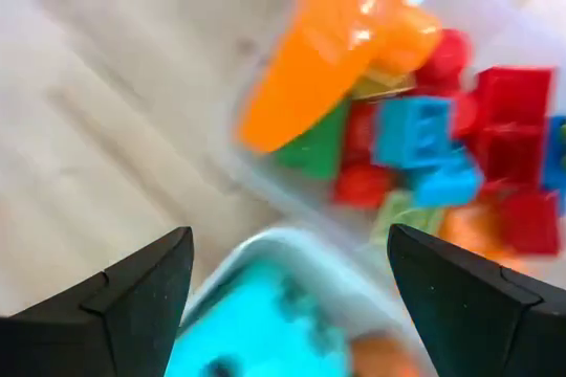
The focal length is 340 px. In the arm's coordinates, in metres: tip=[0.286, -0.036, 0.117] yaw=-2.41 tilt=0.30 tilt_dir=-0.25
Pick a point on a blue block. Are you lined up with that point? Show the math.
Blue block: pixel (411, 147)
Going straight down, the gripper lands at: (314, 196)
Error right in the picture ≈ 0.047 m
Error up in the picture ≈ 0.033 m
Picture right, in the arm's axes = (cos(yaw), sin(yaw)) = (cos(-2.41), sin(-2.41)) = (-0.744, -0.668)
Picture up, in the arm's axes = (-sin(yaw), cos(yaw)) = (0.668, -0.744)
Move = error right × picture right + error up × picture up = 0.047 × (-0.744, -0.668) + 0.033 × (0.668, -0.744) = (-0.013, -0.056) m
Target = tip + move = (0.286, -0.036) + (-0.013, -0.056) = (0.273, -0.092) m
Length of the move = √((-0.013)² + (-0.056)²) = 0.057 m
Lined up (within 0.02 m)? 0.057 ≥ 0.02, so no
